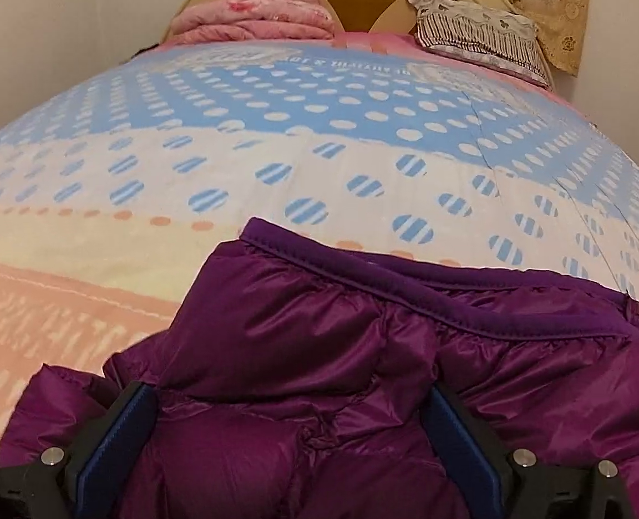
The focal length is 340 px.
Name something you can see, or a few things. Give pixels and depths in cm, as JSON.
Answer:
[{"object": "shiny purple puffer jacket", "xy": [339, 328], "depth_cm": 9.9}, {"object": "folded pink blanket", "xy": [260, 16], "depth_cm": 94.8}, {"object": "striped pillow", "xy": [476, 32], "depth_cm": 102.9}]

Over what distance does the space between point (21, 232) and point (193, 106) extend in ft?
0.909

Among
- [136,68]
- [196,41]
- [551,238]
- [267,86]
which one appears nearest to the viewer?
[551,238]

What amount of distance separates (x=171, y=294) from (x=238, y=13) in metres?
1.168

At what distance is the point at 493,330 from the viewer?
0.351ft

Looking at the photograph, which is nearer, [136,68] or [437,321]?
[437,321]

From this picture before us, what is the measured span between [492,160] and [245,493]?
0.384 meters

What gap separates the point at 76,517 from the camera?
39 mm

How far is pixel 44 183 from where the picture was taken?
264 millimetres

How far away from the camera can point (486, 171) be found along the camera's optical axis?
314 mm

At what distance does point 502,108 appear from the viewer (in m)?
0.540

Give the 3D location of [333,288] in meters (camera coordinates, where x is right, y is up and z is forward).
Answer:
(0.004, -0.009, 0.104)

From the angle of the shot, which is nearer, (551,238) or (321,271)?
(321,271)

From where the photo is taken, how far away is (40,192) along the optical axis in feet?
0.825

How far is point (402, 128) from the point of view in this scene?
0.368 m

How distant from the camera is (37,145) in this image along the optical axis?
1.139ft

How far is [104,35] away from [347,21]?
1.446 meters

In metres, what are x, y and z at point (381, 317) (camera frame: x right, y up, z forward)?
(0.019, -0.018, 0.104)
